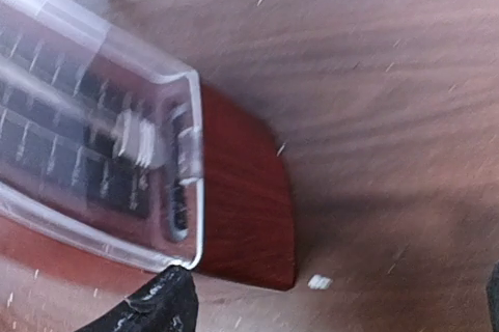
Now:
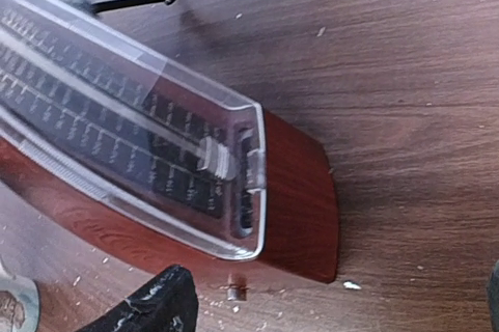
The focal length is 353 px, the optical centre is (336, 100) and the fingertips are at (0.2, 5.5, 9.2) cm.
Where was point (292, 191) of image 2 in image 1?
[235, 181]
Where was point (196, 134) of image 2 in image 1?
[113, 107]
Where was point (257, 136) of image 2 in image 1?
[191, 111]
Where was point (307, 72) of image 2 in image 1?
[248, 41]
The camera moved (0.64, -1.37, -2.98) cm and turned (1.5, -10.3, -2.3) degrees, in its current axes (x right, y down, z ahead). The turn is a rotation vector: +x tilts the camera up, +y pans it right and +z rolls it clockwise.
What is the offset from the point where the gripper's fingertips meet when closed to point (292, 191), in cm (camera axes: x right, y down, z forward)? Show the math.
Same point in image 1: (235, 181)
Lens distortion: small
Without the rotation = (235, 181) rotated by (-1.5, 10.3, 2.3) degrees = (297, 185)
Disparity in y = 185 - 191 = -6 px, too small to triangulate
Estimated depth: about 17.2 cm
Right of the camera: about -2.2 cm
Down from the camera: about 4.6 cm
From the fingertips = (right, down, depth) - fingertips = (-2.2, 4.6, 17.2) - (0.2, 5.5, 9.2) = (-2.4, -0.9, 8.0) cm
Between the fingers? no
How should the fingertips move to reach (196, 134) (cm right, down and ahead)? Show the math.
Same point in image 1: (113, 107)
Lens distortion: too large to triangulate
Estimated depth: about 15.3 cm
Right of the camera: about -6.4 cm
Down from the camera: about 1.6 cm
From the fingertips = (right, down, depth) - fingertips = (-6.4, 1.6, 15.3) - (0.2, 5.5, 9.2) = (-6.6, -3.9, 6.1) cm
Between the fingers? no
